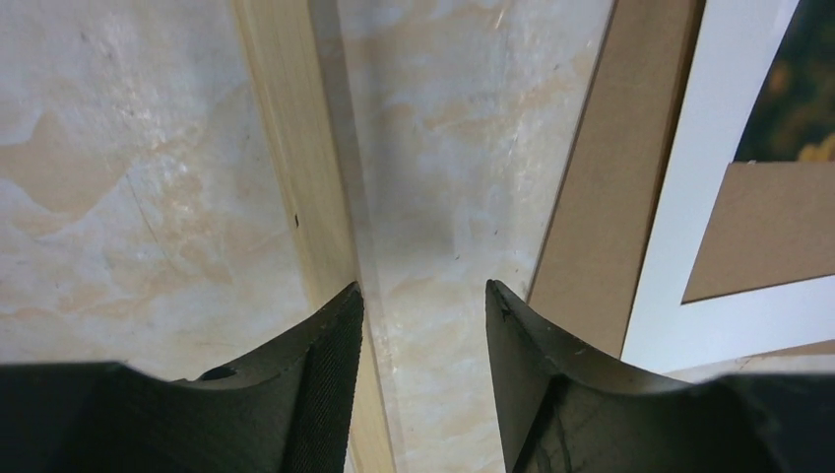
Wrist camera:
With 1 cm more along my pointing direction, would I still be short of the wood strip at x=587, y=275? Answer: Yes
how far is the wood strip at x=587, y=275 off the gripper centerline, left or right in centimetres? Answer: Right by 7.1 cm
